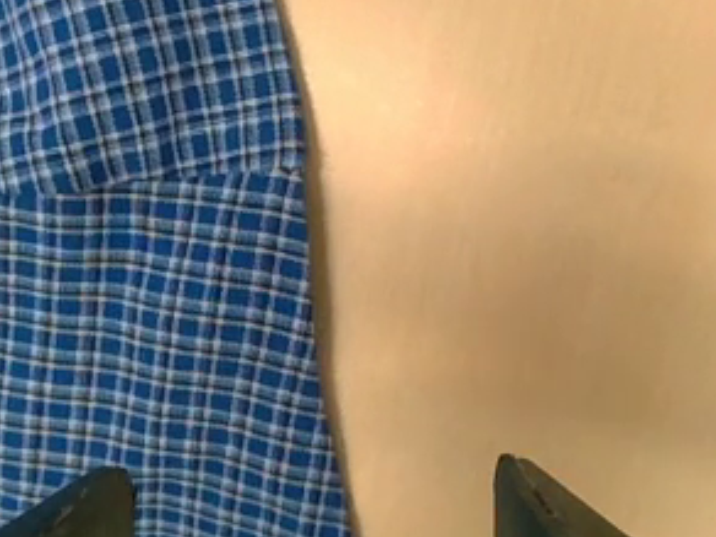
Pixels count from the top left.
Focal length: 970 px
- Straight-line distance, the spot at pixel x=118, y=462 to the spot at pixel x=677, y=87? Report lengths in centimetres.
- Close to 13.5 cm.
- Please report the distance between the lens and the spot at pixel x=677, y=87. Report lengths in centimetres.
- I'd say 17.3 cm.
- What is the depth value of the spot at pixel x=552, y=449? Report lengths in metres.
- I'd say 0.189 m.
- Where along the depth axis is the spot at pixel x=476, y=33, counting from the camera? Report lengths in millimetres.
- About 182 mm from the camera.
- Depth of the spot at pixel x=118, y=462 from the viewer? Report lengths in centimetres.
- 20.8 cm or so.
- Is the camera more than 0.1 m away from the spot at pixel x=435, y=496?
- yes
